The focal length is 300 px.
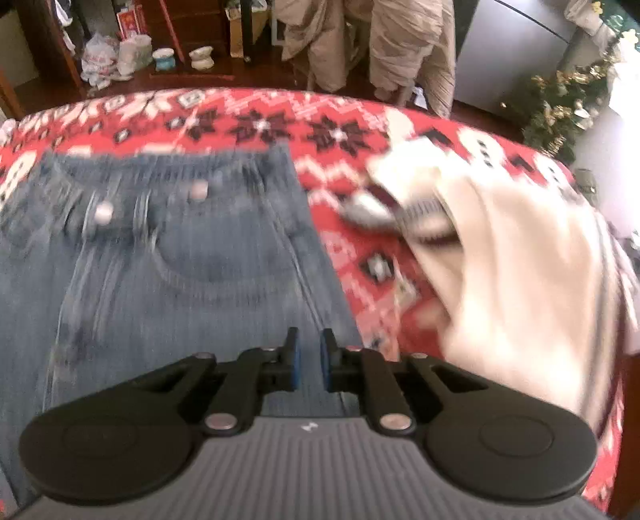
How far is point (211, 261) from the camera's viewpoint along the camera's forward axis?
0.685 ft

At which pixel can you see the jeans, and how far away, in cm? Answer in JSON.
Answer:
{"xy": [180, 280], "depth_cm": 20.1}

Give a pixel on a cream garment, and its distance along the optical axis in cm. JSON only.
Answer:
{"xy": [500, 280], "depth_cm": 15.6}

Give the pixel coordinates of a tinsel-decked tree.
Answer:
(560,108)

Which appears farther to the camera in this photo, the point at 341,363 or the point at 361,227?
the point at 361,227

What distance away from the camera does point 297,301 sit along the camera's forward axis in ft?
0.653

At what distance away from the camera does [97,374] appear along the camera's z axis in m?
0.165

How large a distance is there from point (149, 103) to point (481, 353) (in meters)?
0.435

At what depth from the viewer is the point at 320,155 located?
0.272m

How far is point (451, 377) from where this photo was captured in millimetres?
72

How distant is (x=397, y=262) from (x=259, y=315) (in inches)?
4.38

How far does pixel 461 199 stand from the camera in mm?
194

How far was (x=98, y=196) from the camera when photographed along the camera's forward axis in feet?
0.712

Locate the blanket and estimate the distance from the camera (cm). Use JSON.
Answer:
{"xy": [280, 120], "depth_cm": 29.5}

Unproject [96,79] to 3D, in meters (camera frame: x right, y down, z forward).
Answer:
(-1.321, -1.152, 1.217)

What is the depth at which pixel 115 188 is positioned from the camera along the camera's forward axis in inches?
9.11

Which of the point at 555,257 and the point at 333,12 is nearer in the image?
the point at 555,257

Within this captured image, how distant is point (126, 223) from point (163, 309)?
0.088m

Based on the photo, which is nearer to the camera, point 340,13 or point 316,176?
point 316,176

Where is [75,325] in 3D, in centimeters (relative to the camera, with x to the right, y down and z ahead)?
(-18.1, 4.8, 17.6)

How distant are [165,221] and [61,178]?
0.173m
